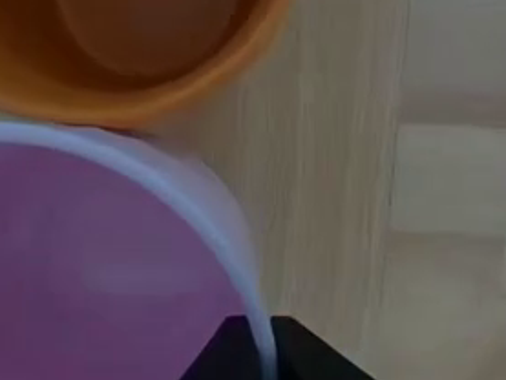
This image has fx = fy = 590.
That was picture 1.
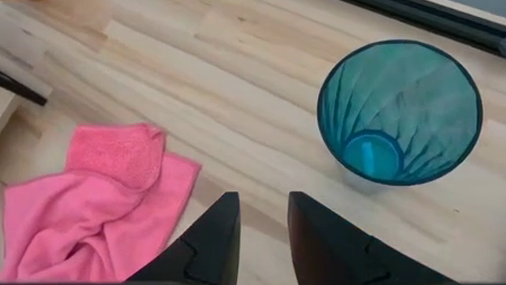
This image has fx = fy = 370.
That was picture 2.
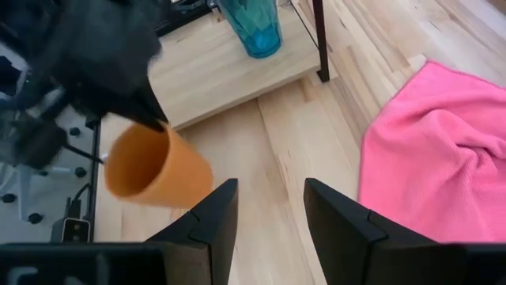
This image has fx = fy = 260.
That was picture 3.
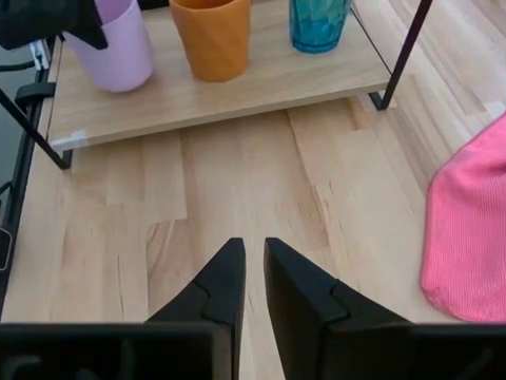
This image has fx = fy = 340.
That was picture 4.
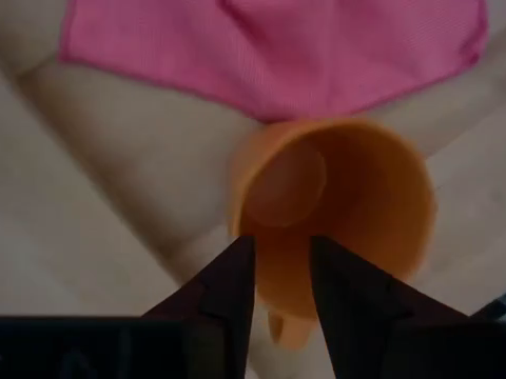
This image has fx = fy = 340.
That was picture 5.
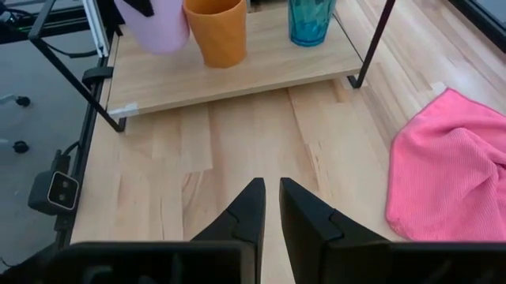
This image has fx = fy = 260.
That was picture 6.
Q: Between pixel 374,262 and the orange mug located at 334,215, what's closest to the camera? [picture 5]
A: Pixel 374,262
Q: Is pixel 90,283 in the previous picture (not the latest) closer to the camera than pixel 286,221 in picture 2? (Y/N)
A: Y
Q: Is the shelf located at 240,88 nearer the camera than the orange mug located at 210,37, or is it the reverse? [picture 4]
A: The orange mug
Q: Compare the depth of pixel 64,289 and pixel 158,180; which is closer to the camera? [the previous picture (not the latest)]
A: Pixel 64,289
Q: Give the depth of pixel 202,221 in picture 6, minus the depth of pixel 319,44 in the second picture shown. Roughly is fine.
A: -0.08 m
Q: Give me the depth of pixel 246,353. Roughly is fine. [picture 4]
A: ~0.29 m
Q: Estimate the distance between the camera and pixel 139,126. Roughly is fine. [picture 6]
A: ~0.42 m
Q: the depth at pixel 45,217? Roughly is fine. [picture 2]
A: ~0.40 m
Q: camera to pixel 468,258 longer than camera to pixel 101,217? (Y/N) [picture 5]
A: Y
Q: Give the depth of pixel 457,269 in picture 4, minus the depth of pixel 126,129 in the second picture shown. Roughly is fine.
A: -0.10 m
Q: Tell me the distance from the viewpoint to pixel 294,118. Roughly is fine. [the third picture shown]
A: ~0.40 m
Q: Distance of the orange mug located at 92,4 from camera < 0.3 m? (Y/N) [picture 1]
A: Y
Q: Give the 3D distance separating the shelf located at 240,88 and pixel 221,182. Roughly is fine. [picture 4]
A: ~0.11 m
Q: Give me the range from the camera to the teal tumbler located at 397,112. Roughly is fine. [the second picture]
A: ~0.32 m
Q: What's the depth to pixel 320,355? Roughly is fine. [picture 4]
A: ~0.06 m
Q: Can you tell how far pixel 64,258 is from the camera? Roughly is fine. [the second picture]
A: ~0.38 m
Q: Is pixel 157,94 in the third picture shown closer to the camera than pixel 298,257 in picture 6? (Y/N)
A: N
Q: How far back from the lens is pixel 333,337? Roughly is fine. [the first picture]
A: ~0.24 m
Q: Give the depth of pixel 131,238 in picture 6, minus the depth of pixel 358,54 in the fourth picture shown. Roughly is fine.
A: -0.10 m
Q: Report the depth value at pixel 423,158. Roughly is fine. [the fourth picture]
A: ~0.40 m
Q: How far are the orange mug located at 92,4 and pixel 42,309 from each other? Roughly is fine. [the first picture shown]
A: ~0.12 m
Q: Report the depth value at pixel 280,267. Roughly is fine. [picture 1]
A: ~0.23 m
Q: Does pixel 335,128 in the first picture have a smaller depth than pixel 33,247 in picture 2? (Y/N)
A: Y
